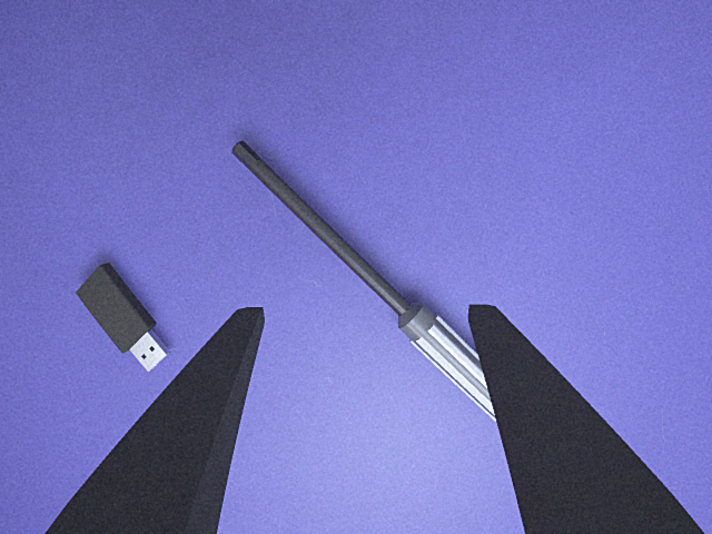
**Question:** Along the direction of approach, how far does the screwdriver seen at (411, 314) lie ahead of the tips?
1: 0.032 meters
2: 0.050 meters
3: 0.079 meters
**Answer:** 2

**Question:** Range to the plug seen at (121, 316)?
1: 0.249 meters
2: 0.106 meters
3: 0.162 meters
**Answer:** 3

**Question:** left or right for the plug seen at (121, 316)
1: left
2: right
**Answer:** 1

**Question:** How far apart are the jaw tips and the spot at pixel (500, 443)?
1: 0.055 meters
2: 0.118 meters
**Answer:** 2

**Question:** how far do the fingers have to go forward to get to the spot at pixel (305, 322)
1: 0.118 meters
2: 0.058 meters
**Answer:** 2

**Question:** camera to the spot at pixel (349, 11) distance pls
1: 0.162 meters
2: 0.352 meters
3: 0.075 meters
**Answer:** 1

